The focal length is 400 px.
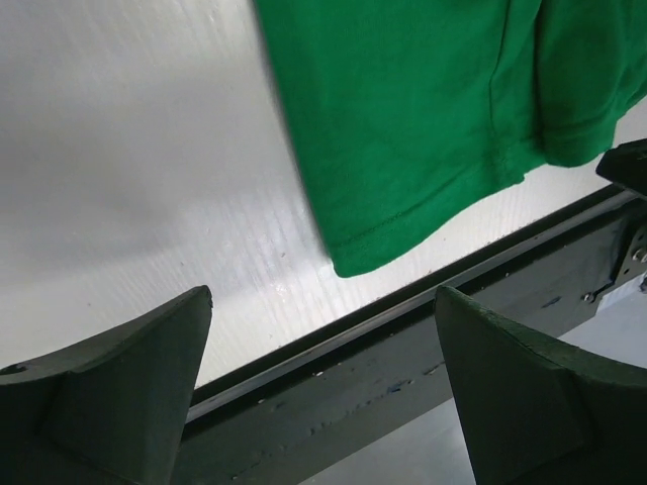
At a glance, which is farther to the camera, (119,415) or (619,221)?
(619,221)

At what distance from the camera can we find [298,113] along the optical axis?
0.15m

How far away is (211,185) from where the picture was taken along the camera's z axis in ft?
0.51

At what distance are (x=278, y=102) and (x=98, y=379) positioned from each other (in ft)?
0.36

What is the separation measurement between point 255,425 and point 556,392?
231mm

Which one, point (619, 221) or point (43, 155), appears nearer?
point (43, 155)

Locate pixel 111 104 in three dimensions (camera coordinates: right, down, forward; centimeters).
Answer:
(-6.6, -4.9, 12.7)

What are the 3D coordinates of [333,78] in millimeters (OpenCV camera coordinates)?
(5, -68, 148)

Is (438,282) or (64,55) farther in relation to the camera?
(438,282)

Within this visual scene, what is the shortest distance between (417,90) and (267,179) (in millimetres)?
74

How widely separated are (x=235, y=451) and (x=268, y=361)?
85 millimetres

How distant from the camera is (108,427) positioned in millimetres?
81

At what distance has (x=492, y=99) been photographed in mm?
182

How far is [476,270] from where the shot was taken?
0.886ft

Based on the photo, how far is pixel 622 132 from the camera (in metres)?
0.24

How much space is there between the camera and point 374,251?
0.678ft

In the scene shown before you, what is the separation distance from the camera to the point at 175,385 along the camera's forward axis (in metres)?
0.12

